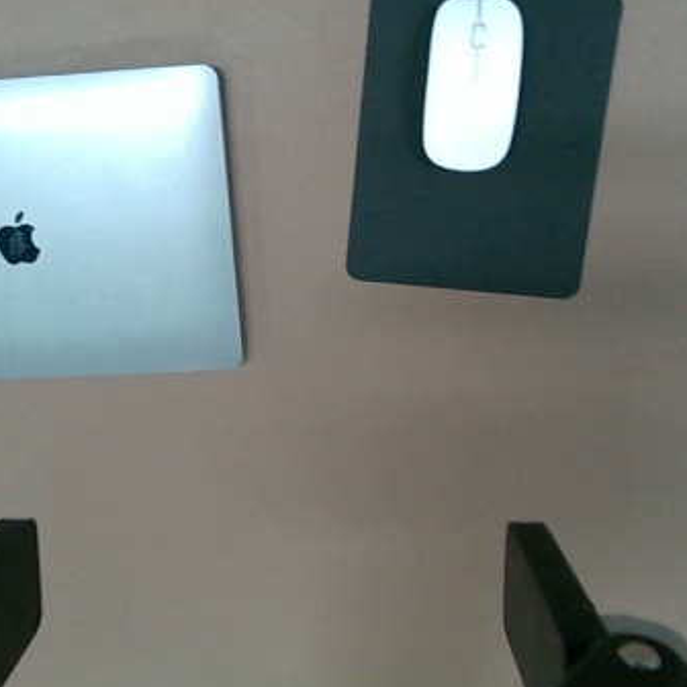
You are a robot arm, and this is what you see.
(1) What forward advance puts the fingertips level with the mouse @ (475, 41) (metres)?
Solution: 0.355 m.
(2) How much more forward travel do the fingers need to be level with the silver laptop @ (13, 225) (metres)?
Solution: 0.395 m.
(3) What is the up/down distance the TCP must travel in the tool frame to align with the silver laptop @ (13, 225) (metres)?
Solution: Up by 0.055 m.
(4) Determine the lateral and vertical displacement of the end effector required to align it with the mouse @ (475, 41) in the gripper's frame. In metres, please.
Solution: Right by 0.107 m; up by 0.173 m.
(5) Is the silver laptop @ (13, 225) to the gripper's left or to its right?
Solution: Left.
